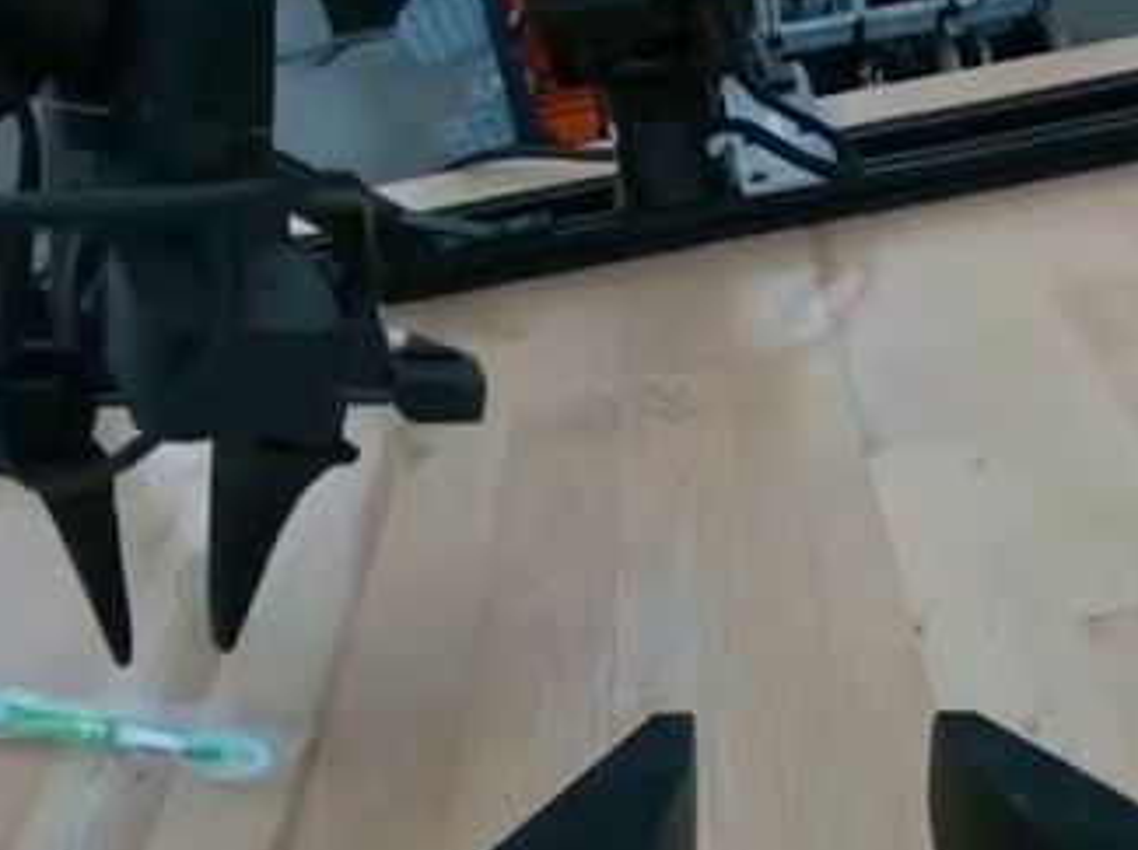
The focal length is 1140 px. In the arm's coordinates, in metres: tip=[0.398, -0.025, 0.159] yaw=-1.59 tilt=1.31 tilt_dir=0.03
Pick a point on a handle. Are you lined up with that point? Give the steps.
Handle: at (68, 729)
Where the gripper would land if it went straight down: below the image
Gap right in the image: about -0.253 m
Gap up in the image: about 0.194 m
Image right, in the arm's axes = (cos(yaw), sin(yaw)) = (cos(-1.59), sin(-1.59)) = (-0.019, -1.000)
Image up, in the arm's axes = (-sin(yaw), cos(yaw)) = (1.000, -0.019)
Move = gap right * image right + gap up * image up = -0.253 * (-0.019, -1.000) + 0.194 * (1.000, -0.019) = (0.199, 0.249) m
Target = tip + move = (0.398, -0.025) + (0.199, 0.249) = (0.597, 0.224) m
Distance to move = sqrt(0.199^2 + 0.249^2) = 0.319 m
Lined up (within 0.02 m)? 0.319 >= 0.02, so no
